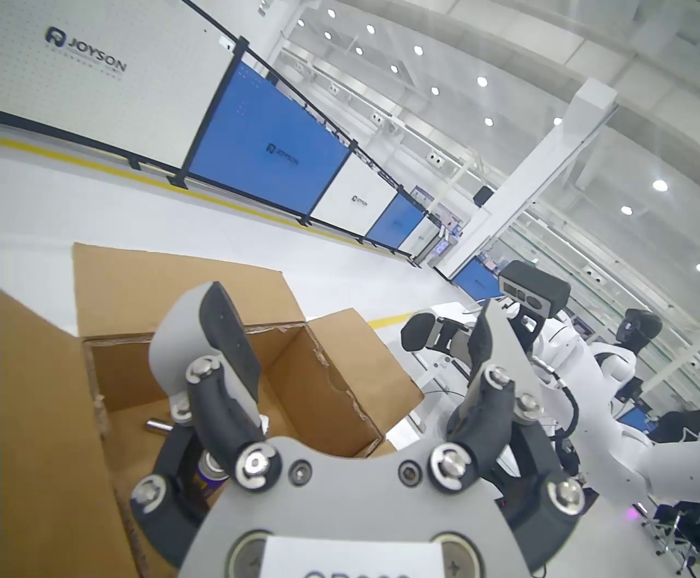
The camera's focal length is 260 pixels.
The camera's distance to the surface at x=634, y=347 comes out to 1.4 m.
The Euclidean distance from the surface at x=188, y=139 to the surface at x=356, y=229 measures 2.7 m.
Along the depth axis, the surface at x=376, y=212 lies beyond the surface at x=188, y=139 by 2.3 m.
